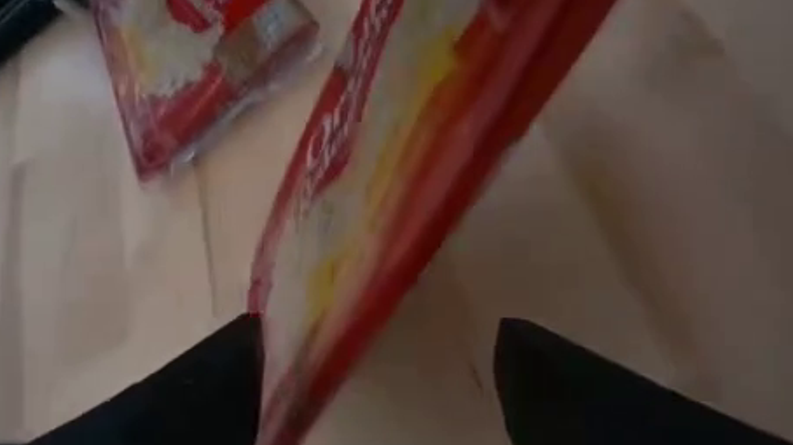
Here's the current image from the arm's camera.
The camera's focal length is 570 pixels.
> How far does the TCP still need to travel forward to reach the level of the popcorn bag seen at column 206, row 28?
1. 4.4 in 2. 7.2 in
2
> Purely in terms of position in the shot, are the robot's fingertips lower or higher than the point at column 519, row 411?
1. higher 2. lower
1
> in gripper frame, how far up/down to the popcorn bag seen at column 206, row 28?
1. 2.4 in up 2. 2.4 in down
1
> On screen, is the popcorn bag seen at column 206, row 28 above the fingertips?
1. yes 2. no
1
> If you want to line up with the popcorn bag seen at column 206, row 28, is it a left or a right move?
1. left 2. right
1
